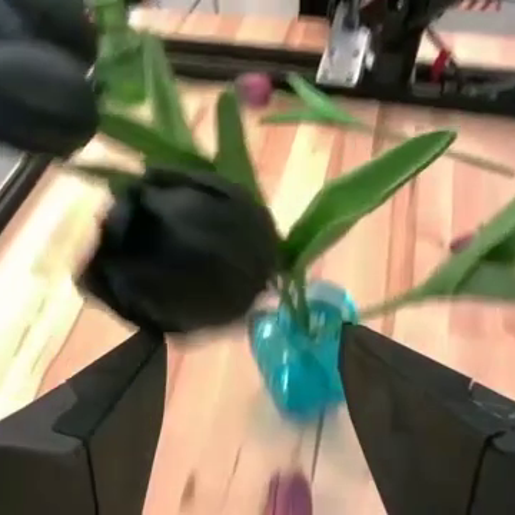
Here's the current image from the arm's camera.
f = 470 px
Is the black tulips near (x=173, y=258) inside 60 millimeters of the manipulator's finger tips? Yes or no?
Yes
